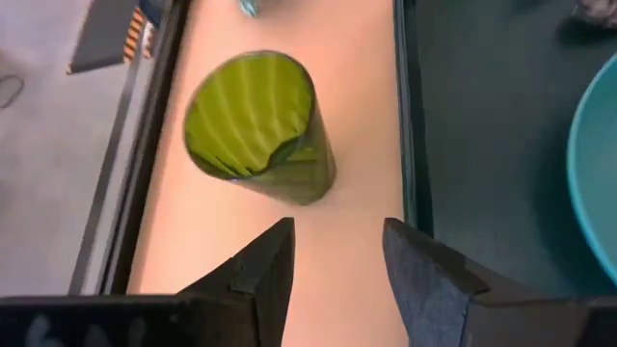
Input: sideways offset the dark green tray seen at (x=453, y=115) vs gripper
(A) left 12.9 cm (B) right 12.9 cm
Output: B
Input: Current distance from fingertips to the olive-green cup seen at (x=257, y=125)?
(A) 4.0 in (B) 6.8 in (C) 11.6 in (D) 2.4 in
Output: B
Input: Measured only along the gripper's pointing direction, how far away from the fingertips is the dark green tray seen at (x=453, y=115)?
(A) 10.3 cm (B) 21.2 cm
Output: B
